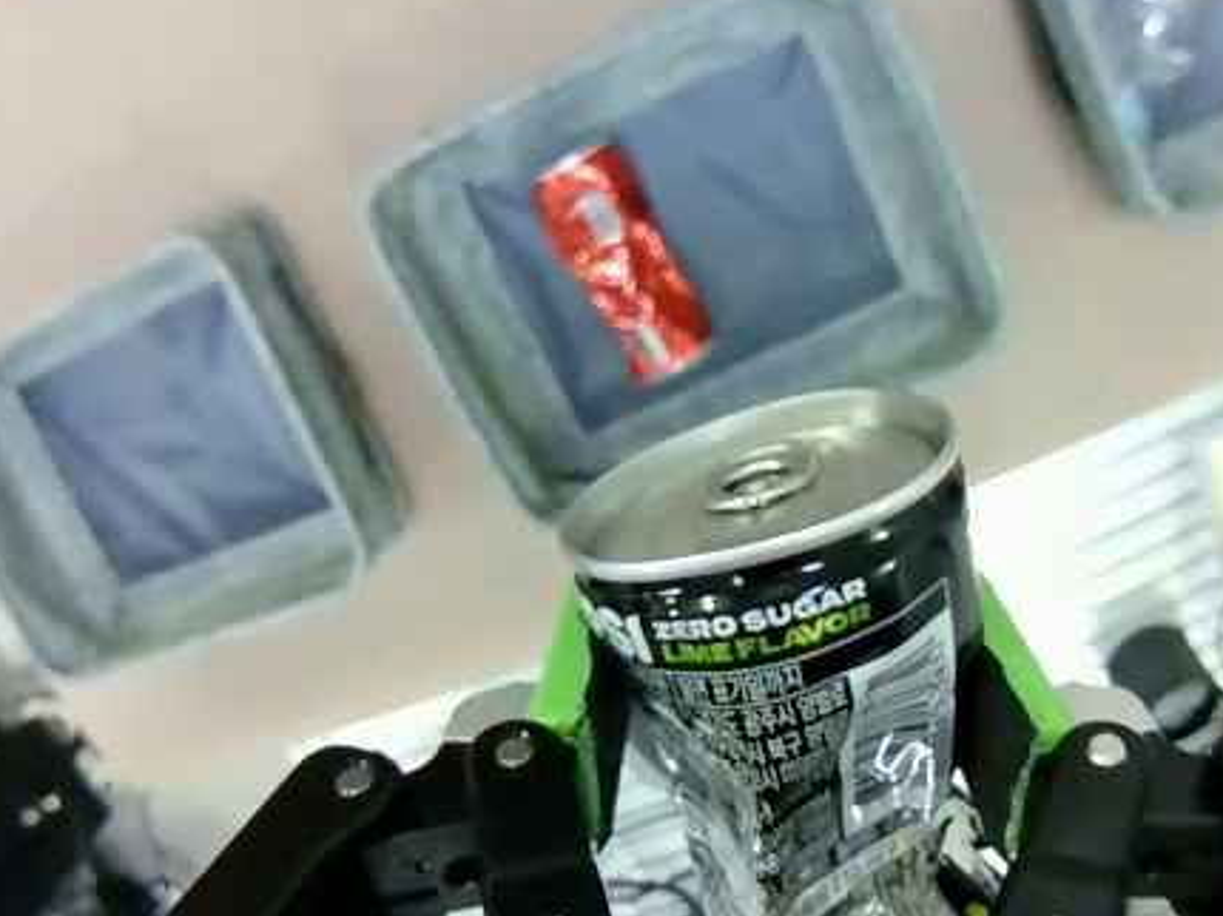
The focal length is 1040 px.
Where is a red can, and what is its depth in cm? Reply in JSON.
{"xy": [593, 206], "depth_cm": 53.2}
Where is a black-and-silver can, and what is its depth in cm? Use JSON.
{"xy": [777, 581], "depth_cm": 10.5}
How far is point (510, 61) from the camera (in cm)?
55.8
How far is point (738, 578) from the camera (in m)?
0.106
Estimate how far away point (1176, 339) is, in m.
0.593
